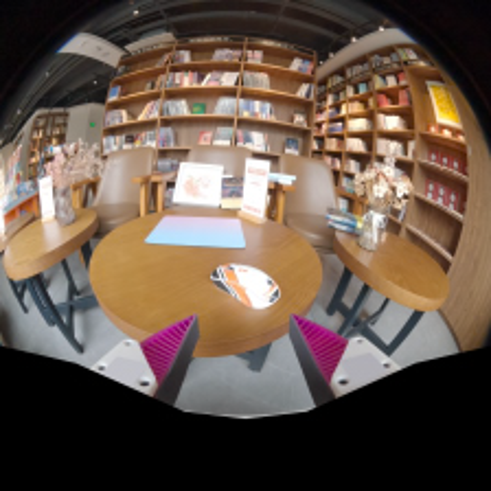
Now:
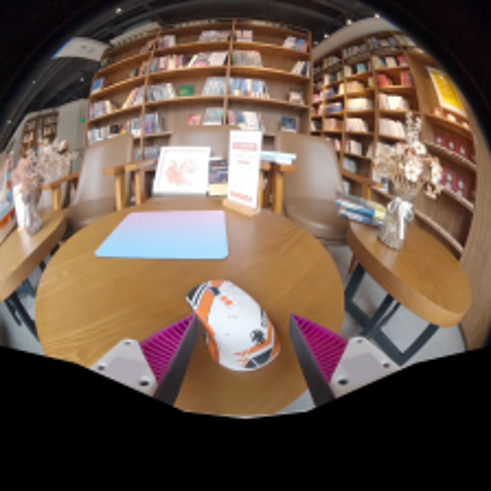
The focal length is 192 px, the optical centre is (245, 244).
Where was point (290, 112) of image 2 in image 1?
[294, 134]
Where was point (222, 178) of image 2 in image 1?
[233, 194]
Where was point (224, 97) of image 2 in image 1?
[234, 117]
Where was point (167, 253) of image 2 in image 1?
[203, 243]
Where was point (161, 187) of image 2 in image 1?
[179, 198]
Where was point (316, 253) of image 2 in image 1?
[305, 249]
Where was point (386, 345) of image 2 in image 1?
[373, 340]
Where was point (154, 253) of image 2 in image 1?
[194, 242]
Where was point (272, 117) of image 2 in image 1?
[277, 137]
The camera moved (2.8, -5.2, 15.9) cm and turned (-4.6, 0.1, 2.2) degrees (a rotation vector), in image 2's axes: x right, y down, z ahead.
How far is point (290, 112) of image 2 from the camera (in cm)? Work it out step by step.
Same point in image 1: (294, 134)
Lens distortion: too large to triangulate
Estimated depth ≈ 177.7 cm
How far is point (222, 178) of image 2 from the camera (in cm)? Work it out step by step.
Same point in image 1: (233, 194)
Lens distortion: small
Corrected for the turn = (233, 194) rotated by (4.6, -0.1, -2.2) degrees = (230, 178)
Parallax in x = 230 - 222 = 8 px, too small to triangulate
Estimated depth ≈ 94.3 cm
